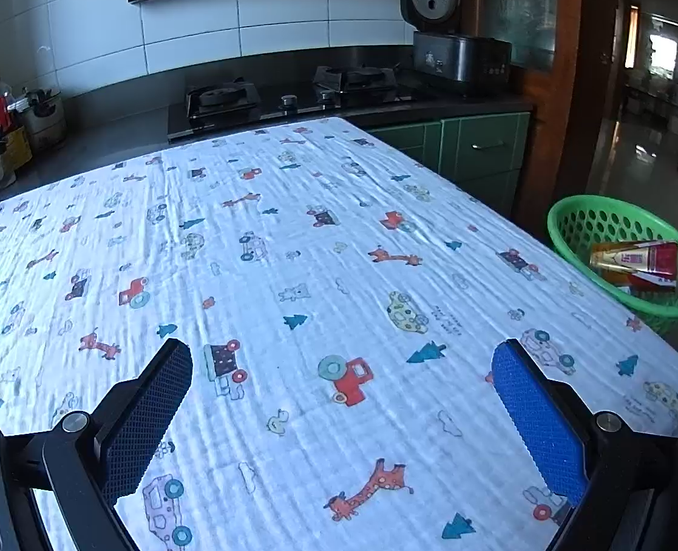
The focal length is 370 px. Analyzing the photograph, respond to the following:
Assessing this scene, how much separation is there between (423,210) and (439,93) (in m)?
0.79

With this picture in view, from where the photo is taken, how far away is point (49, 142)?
787 millimetres

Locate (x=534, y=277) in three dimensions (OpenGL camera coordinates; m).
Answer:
(0.187, -0.006, -0.325)

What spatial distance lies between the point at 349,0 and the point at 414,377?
1.34 metres

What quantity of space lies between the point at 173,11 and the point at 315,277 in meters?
1.11

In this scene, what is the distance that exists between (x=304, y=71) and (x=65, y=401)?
4.136 feet

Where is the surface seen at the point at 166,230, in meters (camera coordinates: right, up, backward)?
(-0.206, 0.050, -0.409)

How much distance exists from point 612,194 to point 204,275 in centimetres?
277.0

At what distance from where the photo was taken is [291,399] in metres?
0.24

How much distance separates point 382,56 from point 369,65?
70mm

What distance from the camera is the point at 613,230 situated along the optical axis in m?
0.49

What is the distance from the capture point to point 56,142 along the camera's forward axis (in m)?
0.82

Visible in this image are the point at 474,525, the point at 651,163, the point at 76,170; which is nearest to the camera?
the point at 474,525

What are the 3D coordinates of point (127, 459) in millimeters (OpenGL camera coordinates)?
(-49, -44, -70)

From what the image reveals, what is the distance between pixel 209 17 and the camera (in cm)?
94.6

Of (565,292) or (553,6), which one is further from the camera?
(553,6)

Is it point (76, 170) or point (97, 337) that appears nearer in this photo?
point (97, 337)

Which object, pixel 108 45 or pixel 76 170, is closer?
pixel 76 170

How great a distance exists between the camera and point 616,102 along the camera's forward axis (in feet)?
11.98

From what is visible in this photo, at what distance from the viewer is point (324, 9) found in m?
1.07

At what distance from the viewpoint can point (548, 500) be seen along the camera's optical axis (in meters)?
0.17

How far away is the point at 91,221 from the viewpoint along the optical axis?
437 mm

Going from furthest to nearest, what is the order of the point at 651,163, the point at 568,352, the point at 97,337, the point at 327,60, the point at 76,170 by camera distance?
the point at 651,163 > the point at 327,60 > the point at 76,170 > the point at 97,337 > the point at 568,352
